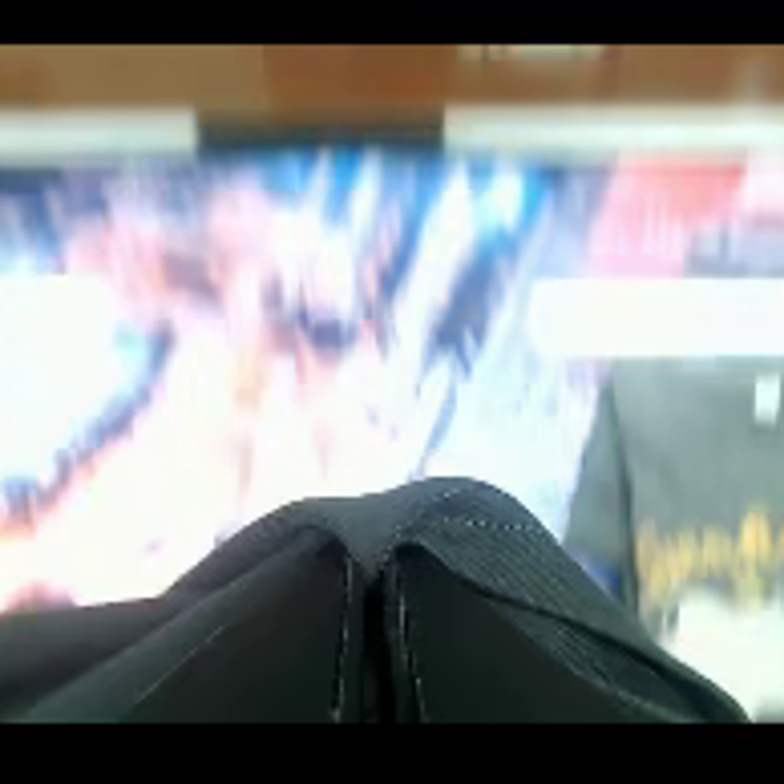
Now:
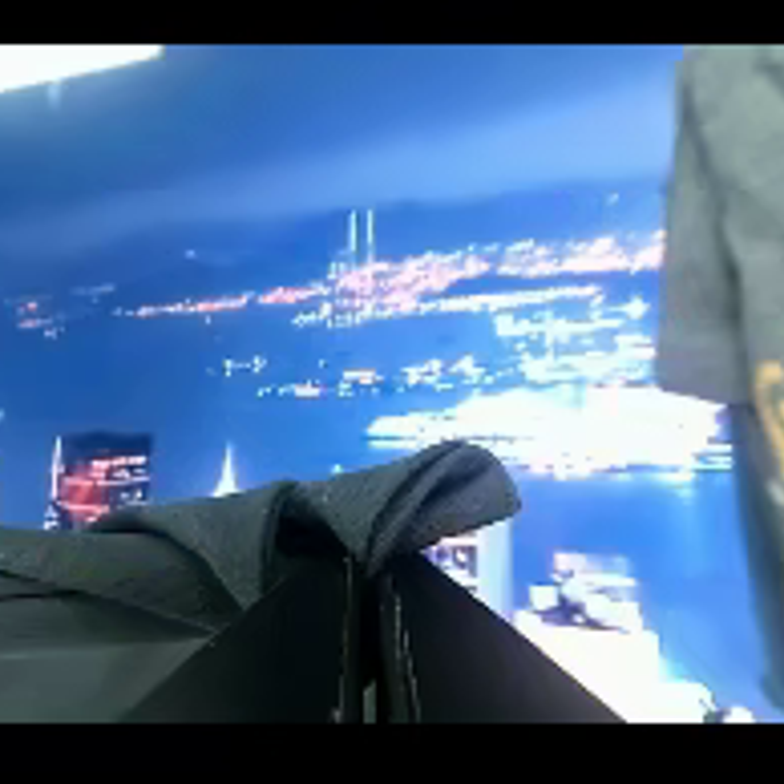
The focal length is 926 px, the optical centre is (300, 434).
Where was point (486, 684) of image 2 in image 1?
on the gripper
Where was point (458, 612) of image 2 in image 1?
on the gripper
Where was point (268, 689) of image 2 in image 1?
on the gripper
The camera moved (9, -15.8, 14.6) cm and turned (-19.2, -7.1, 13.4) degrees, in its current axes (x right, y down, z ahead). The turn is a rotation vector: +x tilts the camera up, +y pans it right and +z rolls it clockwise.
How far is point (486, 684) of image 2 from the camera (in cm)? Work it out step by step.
Same point in image 1: it moves with the camera, so can't triangulate
Depth ≈ 11.1 cm
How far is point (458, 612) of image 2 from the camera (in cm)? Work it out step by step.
Same point in image 1: it moves with the camera, so can't triangulate
Depth ≈ 13.2 cm
